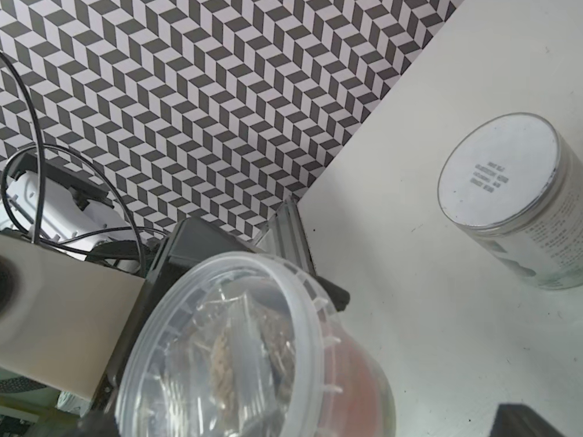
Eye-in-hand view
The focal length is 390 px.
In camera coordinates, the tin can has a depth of 9.1 inches.
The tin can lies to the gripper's right.
